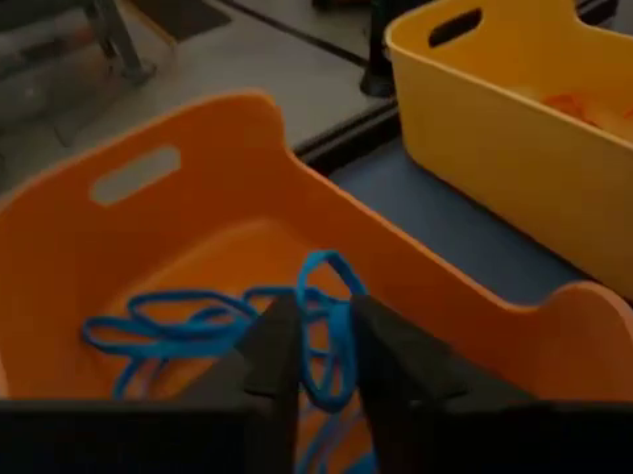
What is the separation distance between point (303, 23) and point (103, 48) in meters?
1.278

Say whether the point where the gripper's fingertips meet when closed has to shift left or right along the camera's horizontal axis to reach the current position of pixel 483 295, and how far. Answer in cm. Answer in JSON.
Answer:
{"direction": "right", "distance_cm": 5.5}

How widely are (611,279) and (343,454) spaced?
0.141m

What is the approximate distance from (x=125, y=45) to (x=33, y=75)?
670 millimetres

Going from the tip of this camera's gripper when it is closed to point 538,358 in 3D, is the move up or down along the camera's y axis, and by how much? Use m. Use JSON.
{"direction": "down", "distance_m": 0.019}

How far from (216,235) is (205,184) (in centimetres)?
3.1

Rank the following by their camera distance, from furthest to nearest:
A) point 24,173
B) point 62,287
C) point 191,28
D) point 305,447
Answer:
point 191,28 > point 24,173 > point 62,287 > point 305,447

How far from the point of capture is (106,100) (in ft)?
7.517

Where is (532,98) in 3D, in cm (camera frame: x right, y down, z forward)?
(15.0, -9.7, 30.7)

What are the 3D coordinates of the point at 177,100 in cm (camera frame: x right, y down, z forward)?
(-72.7, -71.1, 218.4)

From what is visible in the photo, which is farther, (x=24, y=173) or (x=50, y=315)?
(x=24, y=173)

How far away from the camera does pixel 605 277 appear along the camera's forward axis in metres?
0.199

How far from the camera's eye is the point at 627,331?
10.7cm

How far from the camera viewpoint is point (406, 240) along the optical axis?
0.175 meters

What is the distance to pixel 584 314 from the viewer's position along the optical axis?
12.1 cm

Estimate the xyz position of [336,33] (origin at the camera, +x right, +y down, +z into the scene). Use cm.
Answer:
(11.4, -118.3, 249.3)

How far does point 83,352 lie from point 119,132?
6.969 ft

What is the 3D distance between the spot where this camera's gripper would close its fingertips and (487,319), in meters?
0.076

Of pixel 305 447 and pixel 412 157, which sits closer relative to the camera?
pixel 305 447

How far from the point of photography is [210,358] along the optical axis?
197mm

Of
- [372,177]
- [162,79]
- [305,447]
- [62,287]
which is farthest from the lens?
[162,79]

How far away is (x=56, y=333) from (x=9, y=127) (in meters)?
2.640

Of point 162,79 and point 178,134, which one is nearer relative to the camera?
point 178,134

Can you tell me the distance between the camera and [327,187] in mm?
204

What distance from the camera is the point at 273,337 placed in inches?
3.06

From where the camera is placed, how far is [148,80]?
2.394 metres

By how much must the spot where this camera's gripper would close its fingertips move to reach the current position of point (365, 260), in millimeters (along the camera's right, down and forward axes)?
(20, -9, 93)
